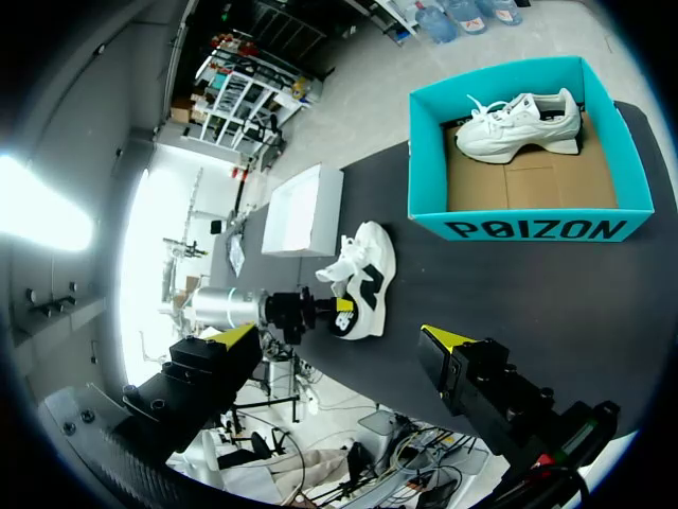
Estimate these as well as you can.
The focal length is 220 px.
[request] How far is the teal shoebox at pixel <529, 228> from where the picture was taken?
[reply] Along the camera's viewing axis, the teal shoebox at pixel <529, 228> is 0.25 m out.
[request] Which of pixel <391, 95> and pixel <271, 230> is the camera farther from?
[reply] In this photo, of pixel <391, 95> and pixel <271, 230>, the more distant one is pixel <391, 95>.
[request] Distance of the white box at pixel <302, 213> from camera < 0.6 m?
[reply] No.
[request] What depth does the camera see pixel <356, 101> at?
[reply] From the lens, pixel <356, 101> is about 2.11 m away.
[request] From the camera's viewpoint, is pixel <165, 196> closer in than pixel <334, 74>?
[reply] No.
